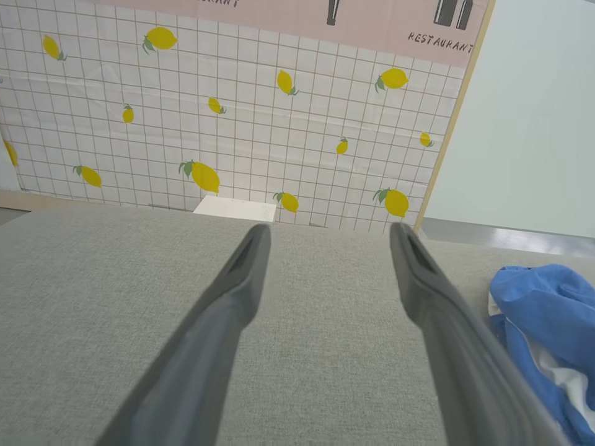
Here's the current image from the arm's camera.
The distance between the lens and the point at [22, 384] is 20.2 cm.
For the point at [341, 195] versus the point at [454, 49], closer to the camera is the point at [454, 49].
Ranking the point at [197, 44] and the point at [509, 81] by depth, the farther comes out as the point at [509, 81].
